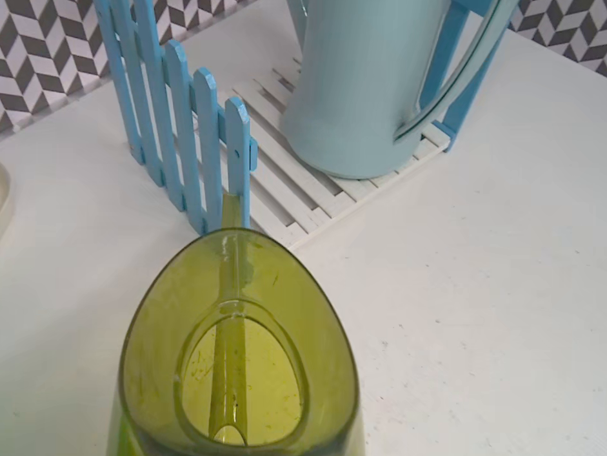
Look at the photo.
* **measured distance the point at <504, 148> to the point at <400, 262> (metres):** 0.20
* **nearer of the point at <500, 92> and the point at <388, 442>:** point at <388, 442>
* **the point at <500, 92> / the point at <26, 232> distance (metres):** 0.57
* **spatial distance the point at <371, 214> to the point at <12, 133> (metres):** 0.43
